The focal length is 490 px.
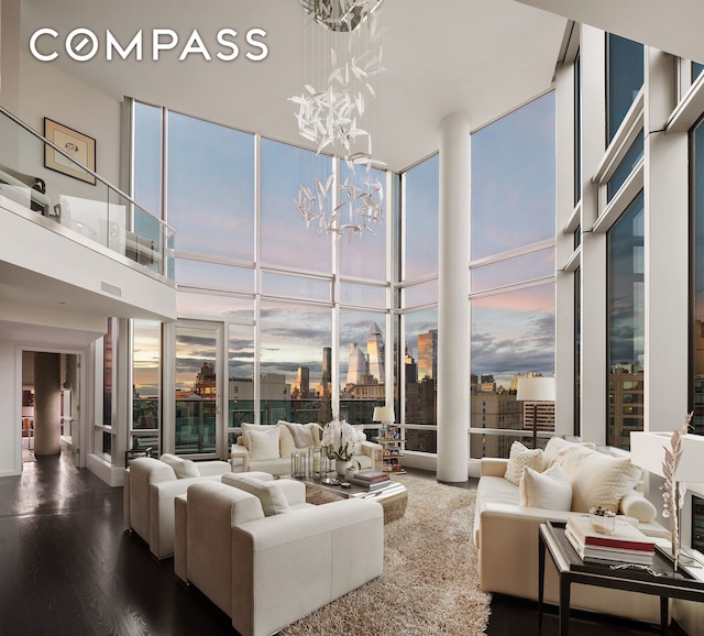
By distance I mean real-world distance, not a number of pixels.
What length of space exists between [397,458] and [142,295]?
5.01 metres

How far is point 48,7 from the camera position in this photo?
19.3ft

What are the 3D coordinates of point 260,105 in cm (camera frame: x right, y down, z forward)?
(-148, -343, 786)

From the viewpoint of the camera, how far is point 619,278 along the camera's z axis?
4836mm

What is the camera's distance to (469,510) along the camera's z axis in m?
5.68

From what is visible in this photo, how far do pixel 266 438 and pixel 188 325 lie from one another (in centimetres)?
256

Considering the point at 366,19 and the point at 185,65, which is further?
the point at 185,65

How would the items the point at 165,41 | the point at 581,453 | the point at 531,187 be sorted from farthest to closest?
the point at 531,187
the point at 165,41
the point at 581,453

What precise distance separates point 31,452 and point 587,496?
11501 mm

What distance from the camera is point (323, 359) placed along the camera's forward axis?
9.45 m

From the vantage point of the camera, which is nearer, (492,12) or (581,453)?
(581,453)

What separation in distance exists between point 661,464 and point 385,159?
26.6ft

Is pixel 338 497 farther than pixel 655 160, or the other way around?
pixel 338 497

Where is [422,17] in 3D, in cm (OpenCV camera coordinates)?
(84, -357, 579)

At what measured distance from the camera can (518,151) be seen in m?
7.86

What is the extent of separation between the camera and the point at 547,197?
736 cm

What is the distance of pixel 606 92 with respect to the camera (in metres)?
5.27

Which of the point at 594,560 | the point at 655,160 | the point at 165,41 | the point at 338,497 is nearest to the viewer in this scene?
the point at 594,560

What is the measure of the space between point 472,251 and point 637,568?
6.56 metres

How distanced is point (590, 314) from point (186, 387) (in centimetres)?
628

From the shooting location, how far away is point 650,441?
246 cm

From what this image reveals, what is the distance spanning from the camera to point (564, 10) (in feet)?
6.83

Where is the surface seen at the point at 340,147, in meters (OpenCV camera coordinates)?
(-0.21, -3.13, 8.96)
